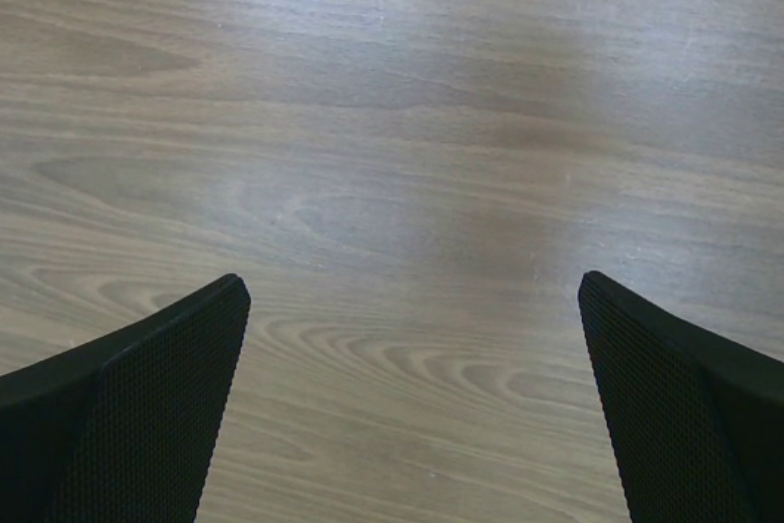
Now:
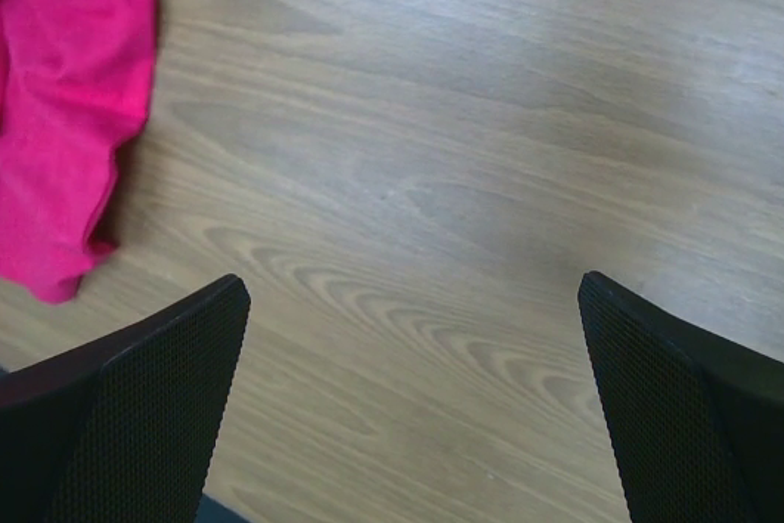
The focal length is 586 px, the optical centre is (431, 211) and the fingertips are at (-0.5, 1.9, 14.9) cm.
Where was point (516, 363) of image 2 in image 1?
[433, 360]
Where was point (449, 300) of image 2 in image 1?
[358, 311]
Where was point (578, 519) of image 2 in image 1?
[522, 497]
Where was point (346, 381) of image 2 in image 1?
[274, 412]
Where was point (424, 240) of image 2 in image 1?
[321, 256]
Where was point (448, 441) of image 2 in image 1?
[384, 449]
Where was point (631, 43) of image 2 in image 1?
[479, 32]
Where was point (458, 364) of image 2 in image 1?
[378, 371]
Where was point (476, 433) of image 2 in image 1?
[410, 436]
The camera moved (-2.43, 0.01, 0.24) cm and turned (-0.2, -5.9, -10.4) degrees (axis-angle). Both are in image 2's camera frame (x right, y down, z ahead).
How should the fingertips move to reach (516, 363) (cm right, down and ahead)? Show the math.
Match in image 1: (433, 360)
Lens distortion: small
Without the rotation = (433, 360) rotated by (0.2, 5.9, 10.4) degrees = (466, 362)
Disparity in x = 466 - 516 = -50 px
Pixels from centre = 466 - 431 = 35 px
Depth = (focal length * move right - pixels from centre * move ahead) / disparity = (586 * (-2.43) - 35 * 0.24) / (-50) = (-1423.98 - 8.4) / (-50) = -1432.38 / (-50) = 28.6 cm
Right of the camera = (x - centre x) * depth / focal length = (516 - 431) * 28.6 / 586 = 4.1 cm
Down from the camera = (y - centre y) * depth / focal length = (363 - 211) * 28.6 / 586 = 7.4 cm
From the fingertips = (right, down, depth) - fingertips = (4.1, 7.4, 28.6) - (-0.5, 1.9, 14.9) = (4.6, 5.5, 13.7) cm
If I closed now, would that point be between the fingertips? no
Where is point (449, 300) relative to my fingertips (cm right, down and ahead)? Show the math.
Match in image 1: (358, 311)
Lens distortion: small
Without the rotation = (358, 311) rotated by (0.2, 5.9, 10.4) degrees = (402, 299)
Disparity in x = 402 - 449 = -47 px
Pixels from centre = 402 - 431 = -29 px
Depth = (focal length * move right - pixels from centre * move ahead) / disparity = (586 * (-2.43) - (-29) * 0.24) / (-47) = (-1423.98 - (-6.96)) / (-47) = -1417.02 / (-47) = 30.1 cm
Right of the camera = (x - centre x) * depth / focal length = (449 - 431) * 30.1 / 586 = 0.9 cm
Down from the camera = (y - centre y) * depth / focal length = (300 - 211) * 30.1 / 586 = 4.6 cm
From the fingertips = (right, down, depth) - fingertips = (0.9, 4.6, 30.1) - (-0.5, 1.9, 14.9) = (1.4, 2.7, 15.2) cm
If I closed now, would that point be between the fingertips? no
